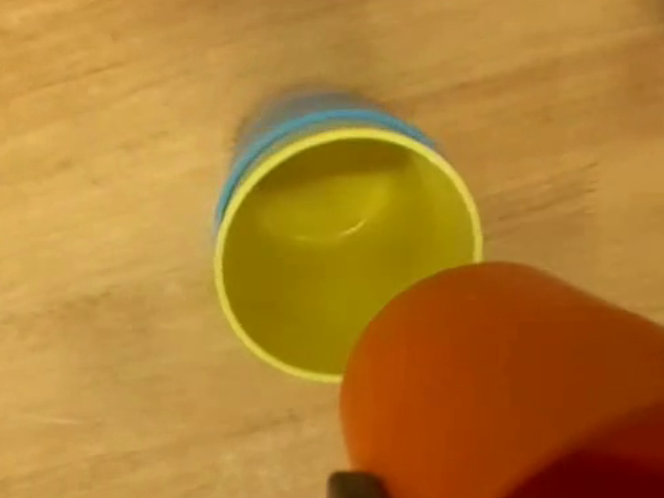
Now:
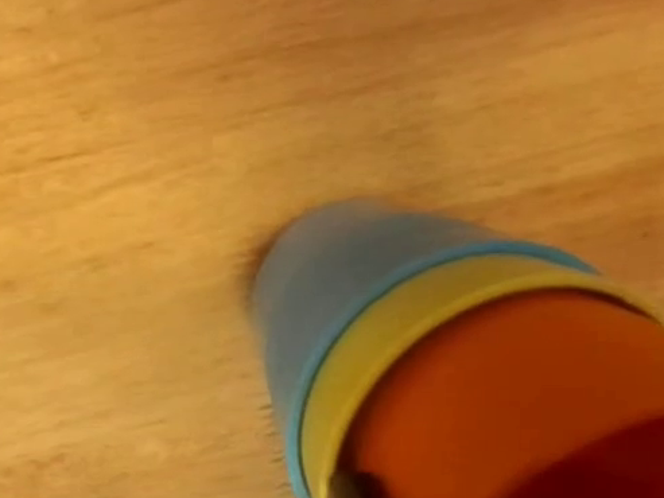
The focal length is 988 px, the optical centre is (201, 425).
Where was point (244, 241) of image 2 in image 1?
[234, 130]
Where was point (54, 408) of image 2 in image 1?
[102, 257]
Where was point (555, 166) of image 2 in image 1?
[469, 67]
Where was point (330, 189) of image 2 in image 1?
[296, 88]
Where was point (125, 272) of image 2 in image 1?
[148, 154]
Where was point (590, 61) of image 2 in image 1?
out of view
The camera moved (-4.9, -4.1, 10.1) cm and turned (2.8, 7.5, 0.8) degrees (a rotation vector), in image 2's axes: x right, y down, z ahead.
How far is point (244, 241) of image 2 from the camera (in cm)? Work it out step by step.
Same point in image 1: (234, 130)
Lens distortion: small
Corrected for the turn = (234, 130) rotated by (-2.8, -7.5, -0.8) degrees = (101, 181)
Shift in x = 101 - 244 = -143 px
Pixels from centre = 101 - 201 = -100 px
Depth = (focal length * move right - pixels from centre * move ahead) / shift = (988 * (-4.9) - (-100) * 10.1) / (-143) = (-4841.2 - (-1010)) / (-143) = -3831.2 / (-143) = 26.8 cm
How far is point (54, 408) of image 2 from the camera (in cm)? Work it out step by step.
Same point in image 1: (102, 257)
Lens distortion: small
Corrected for the turn = (102, 257) rotated by (-2.8, -7.5, -0.8) degrees = (-32, 306)
Shift in y = 306 - 408 = -102 px
Pixels from centre = 306 - 425 = -119 px
Depth = (focal length * move down - pixels from centre * move ahead) / shift = (988 * (-4.1) - (-119) * 10.1) / (-102) = (-4050.8 - (-1201.9)) / (-102) = -2848.9 / (-102) = 27.9 cm
